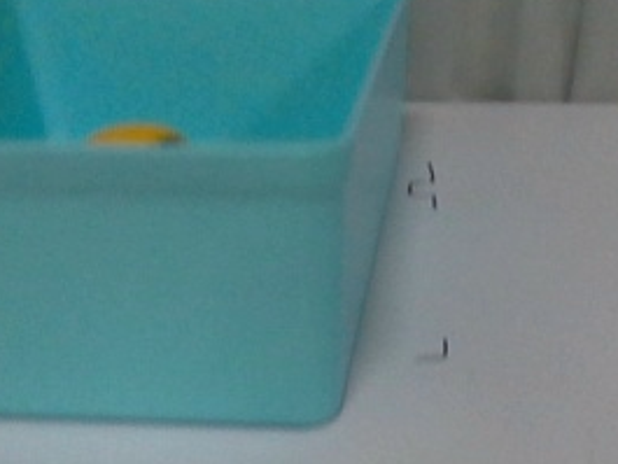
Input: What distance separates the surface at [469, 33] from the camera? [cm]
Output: 62.4
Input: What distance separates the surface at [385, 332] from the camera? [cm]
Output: 41.4
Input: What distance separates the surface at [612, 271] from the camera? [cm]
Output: 46.1
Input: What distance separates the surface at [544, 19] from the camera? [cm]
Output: 61.0
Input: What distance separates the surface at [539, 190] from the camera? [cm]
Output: 55.8
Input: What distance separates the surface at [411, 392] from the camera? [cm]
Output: 37.0
